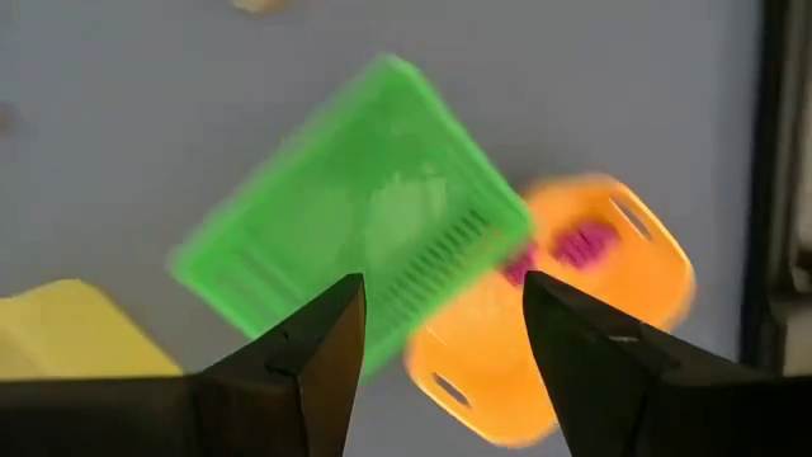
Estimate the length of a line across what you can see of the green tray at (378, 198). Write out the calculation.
Actual size ≈ 14.9 cm
Opposite edges: (246, 333), (467, 136)
Apparent size = √((467 - 246)² + (333 - 136)²) = 296 px
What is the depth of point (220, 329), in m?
0.28
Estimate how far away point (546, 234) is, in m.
0.27
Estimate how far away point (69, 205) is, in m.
0.24
